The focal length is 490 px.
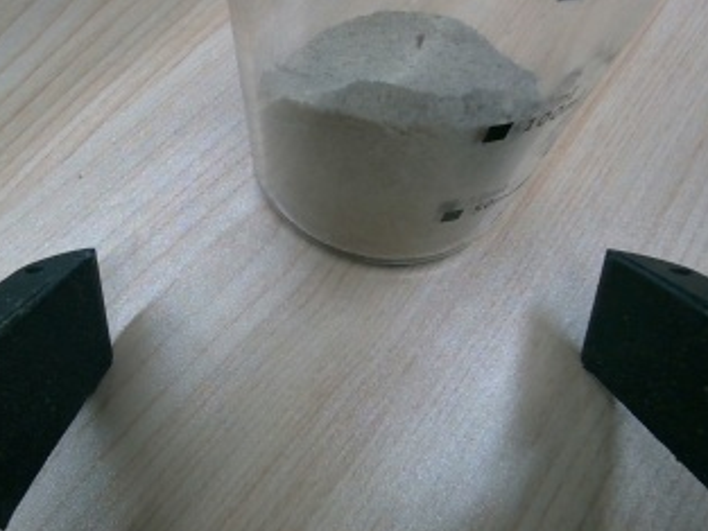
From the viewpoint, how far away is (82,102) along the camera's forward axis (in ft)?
0.378

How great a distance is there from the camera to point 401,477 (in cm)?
8.8

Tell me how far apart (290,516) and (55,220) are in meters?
0.079

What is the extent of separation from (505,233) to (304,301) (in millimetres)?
47

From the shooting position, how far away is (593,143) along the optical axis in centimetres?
12.3

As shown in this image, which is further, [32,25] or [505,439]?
[32,25]

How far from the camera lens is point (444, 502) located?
87mm

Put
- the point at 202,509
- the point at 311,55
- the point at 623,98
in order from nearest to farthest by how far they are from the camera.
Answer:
the point at 311,55 → the point at 202,509 → the point at 623,98

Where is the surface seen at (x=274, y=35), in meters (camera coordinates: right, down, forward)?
(-0.010, -0.029, 0.062)

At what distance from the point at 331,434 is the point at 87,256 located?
53 millimetres

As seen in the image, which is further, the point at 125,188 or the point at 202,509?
the point at 125,188

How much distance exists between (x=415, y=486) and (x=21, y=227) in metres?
0.097

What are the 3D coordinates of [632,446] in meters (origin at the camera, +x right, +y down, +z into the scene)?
(0.051, 0.033, 0.095)

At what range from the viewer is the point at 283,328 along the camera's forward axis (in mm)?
97

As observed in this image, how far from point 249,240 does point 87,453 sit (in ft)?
0.169

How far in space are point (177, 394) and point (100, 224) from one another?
0.138 feet

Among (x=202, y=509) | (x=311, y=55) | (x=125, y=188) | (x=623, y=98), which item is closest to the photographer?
(x=311, y=55)

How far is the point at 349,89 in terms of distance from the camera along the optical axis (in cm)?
6.2

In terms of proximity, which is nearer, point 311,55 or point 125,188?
point 311,55

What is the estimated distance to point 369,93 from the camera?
62mm

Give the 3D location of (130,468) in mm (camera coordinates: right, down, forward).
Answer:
(-40, 37, 84)

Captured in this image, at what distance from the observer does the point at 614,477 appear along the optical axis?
9.2 centimetres

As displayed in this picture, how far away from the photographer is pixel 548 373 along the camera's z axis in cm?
9.9
